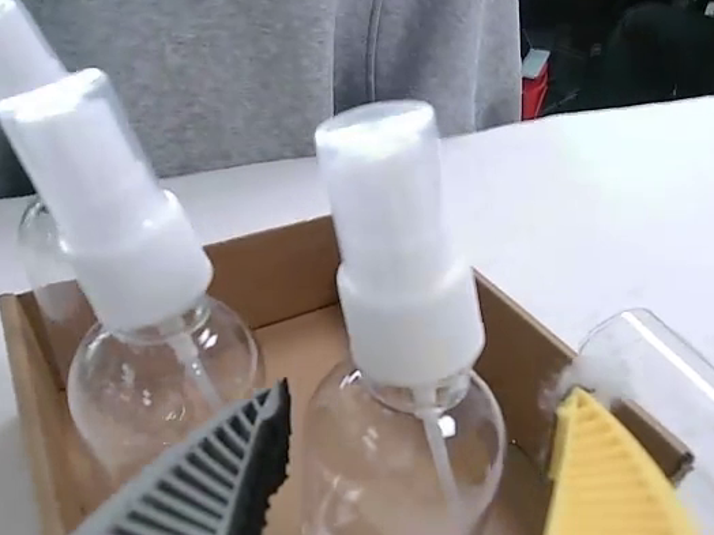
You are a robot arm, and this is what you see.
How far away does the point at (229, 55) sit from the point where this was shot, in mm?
around 416 millimetres
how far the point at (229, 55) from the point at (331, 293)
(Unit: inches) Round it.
around 8 inches
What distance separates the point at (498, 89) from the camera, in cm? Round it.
around 55 centimetres
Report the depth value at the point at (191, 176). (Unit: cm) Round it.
around 45 centimetres
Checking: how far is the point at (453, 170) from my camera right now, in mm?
around 464 millimetres
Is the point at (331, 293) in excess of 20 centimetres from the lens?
yes
